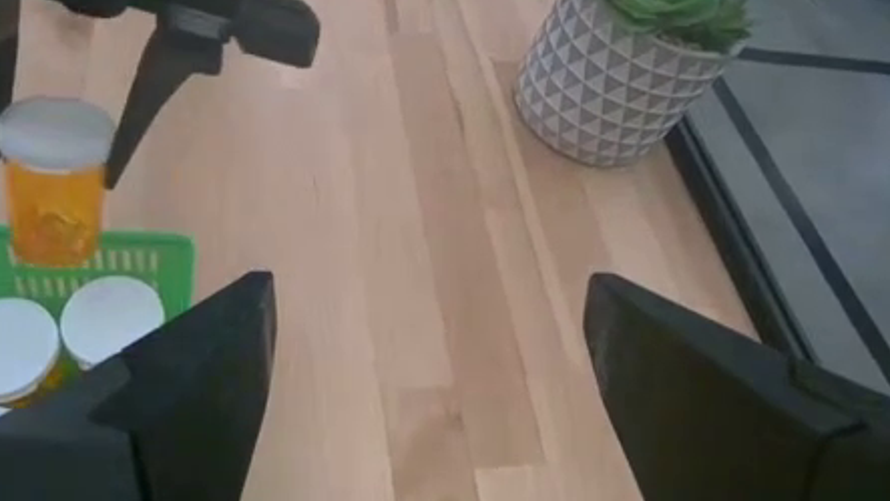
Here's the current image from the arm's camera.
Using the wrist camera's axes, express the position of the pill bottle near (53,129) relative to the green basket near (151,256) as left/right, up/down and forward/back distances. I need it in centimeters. left 1.1; up 5.8; back 8.9
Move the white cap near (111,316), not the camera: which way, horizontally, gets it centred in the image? right
